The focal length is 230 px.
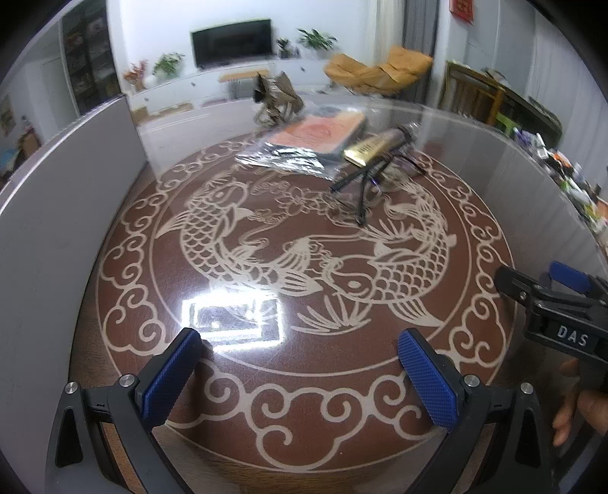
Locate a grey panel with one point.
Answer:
(57,213)

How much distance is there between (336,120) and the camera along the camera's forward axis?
0.253 m

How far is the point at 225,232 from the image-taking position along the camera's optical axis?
15.8cm

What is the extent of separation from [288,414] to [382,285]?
88 millimetres

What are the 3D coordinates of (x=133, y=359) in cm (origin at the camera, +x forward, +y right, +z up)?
(10.3, -9.6, -5.7)

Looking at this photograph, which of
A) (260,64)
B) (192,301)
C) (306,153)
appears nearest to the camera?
(192,301)

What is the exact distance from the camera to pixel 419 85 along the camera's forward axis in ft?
5.371

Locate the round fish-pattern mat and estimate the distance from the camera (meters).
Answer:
(266, 399), 0.096 meters

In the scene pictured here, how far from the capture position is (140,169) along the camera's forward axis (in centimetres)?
22.1

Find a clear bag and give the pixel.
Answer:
(315, 135)

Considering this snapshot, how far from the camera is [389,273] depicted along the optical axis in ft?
0.449

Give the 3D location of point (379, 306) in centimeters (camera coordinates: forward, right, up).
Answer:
(12.5, 4.6, -2.4)

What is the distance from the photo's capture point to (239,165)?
0.212 metres

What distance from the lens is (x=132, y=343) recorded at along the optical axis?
4.28 inches

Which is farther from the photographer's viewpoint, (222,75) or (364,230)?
(222,75)

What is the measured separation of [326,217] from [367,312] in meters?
0.076

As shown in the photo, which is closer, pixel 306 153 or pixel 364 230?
pixel 364 230

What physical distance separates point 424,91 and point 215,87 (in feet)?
7.439

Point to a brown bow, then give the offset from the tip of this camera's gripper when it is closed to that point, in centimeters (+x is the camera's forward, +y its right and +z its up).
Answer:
(276, 99), offset (9.9, -2.6, 23.0)

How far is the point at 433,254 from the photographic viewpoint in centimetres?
14.5

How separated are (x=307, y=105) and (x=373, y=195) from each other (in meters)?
0.262
